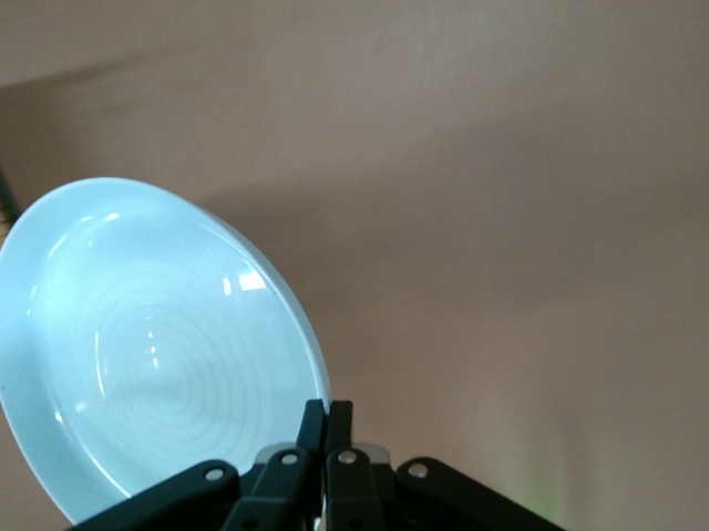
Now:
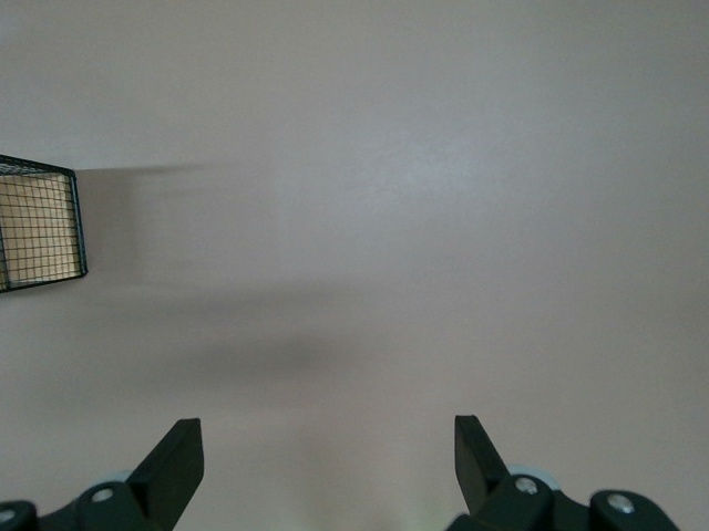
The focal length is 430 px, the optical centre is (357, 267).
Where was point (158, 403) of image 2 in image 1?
hidden
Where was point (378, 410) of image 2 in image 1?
[463, 359]
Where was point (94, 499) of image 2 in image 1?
on the gripper
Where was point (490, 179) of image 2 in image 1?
out of view
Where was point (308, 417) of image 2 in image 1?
[372, 380]
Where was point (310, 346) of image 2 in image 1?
[360, 292]
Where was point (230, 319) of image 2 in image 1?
hidden
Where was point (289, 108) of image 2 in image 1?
out of view
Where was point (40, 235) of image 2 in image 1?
out of view
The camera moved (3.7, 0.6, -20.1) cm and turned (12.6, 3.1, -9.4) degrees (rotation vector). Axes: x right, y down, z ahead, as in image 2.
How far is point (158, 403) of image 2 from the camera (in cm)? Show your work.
Match in image 1: hidden, so can't triangulate
Depth by eye: about 66.8 cm
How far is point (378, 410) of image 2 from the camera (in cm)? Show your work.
Match in image 1: (463, 359)
Lens distortion: small
With the camera's turn undone = (463, 359) rotated by (-12.6, -3.1, 9.4) degrees = (420, 478)
Disparity in y = 478 - 410 = 68 px
Pixels from centre = 478 - 267 = 211 px
Depth = (focal length * move down - pixels from centre * move ahead) / disparity = (430 * 0.6 - 211 * (-20.1)) / 68 = (258 - (-4241.1)) / 68 = 4499.1 / 68 = 66.2 cm
